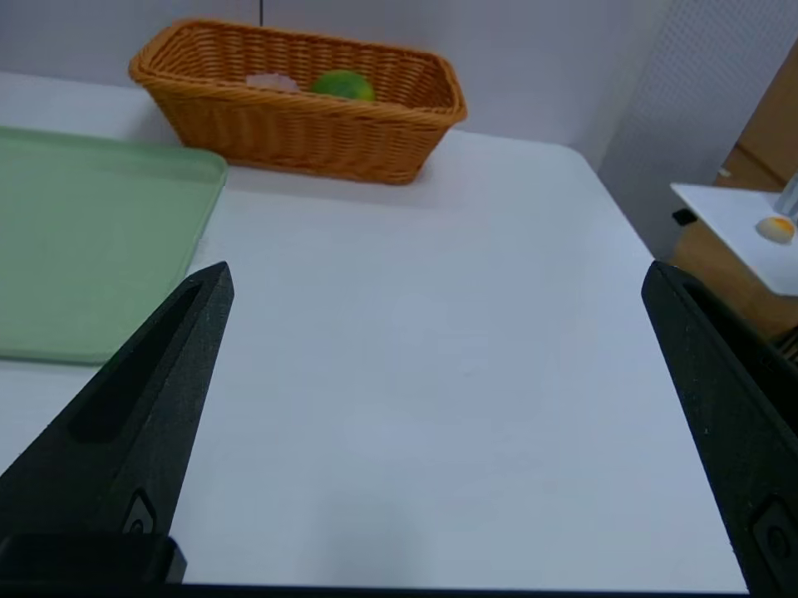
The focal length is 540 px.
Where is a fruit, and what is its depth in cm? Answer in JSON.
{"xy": [346, 81], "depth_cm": 56.2}
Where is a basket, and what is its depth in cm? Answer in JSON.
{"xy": [298, 131], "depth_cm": 48.4}
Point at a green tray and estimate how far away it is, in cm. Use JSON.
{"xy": [28, 229], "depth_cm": 37.7}
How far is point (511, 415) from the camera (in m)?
0.324
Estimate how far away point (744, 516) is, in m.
0.088
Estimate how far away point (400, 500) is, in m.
0.267
